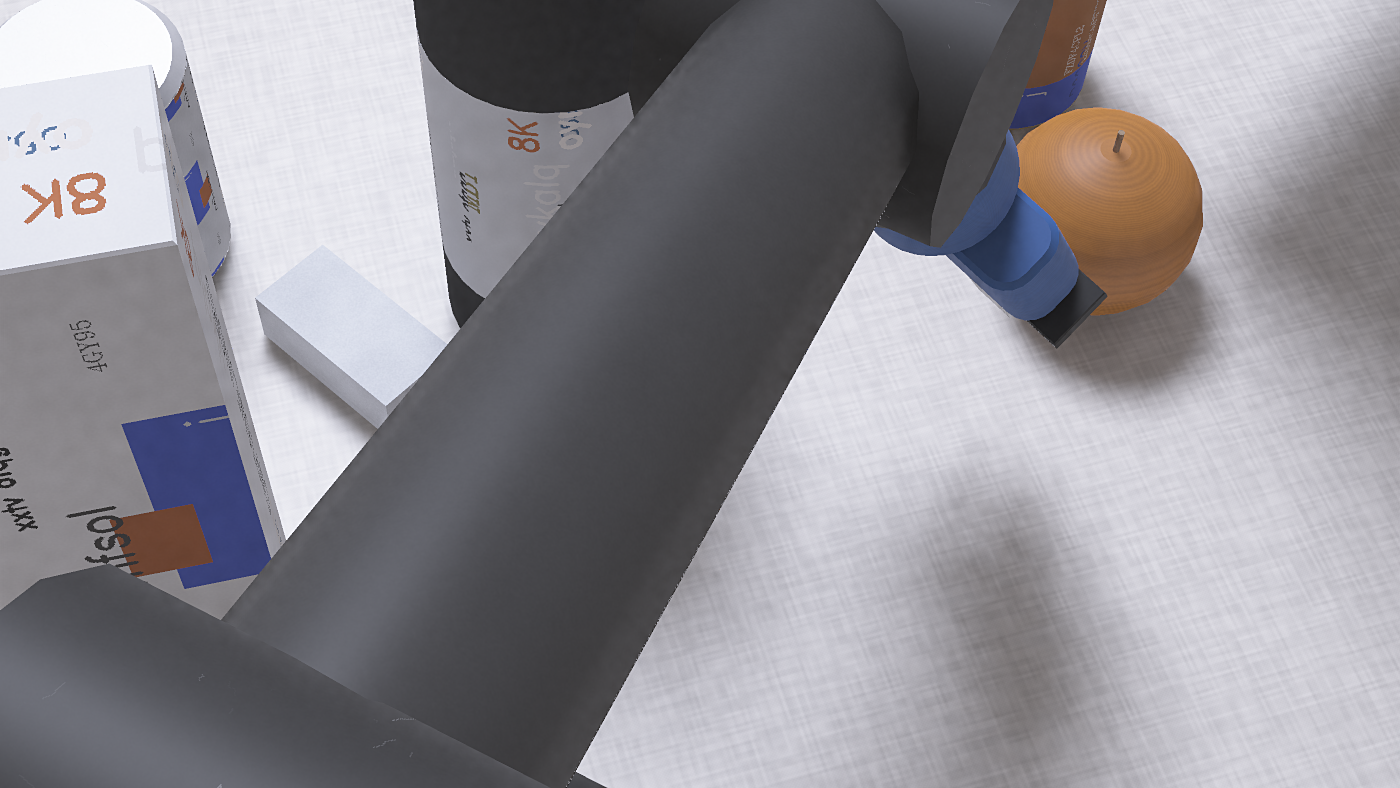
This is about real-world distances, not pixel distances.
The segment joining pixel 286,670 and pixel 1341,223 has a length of 66.3cm.
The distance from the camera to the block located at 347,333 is 77.5cm.
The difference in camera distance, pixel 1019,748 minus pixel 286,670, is 43.9cm.
